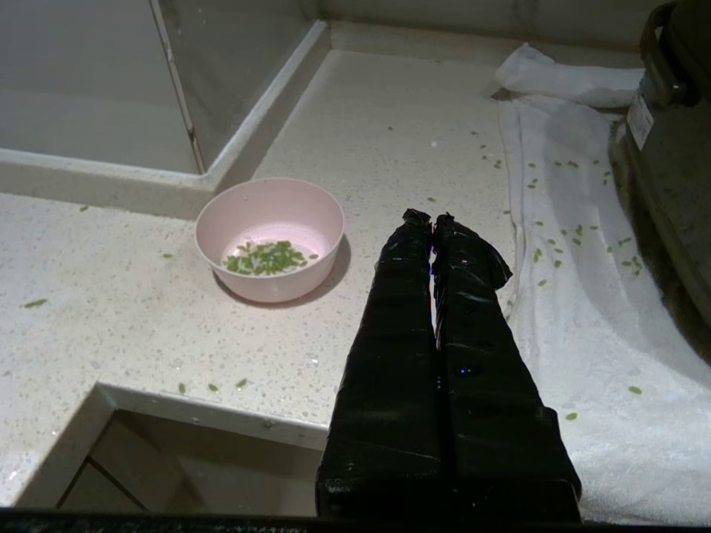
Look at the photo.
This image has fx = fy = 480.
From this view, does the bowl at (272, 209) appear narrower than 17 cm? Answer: yep
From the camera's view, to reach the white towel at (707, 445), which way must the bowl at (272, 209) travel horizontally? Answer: right
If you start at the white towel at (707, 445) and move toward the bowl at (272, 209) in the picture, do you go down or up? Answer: up
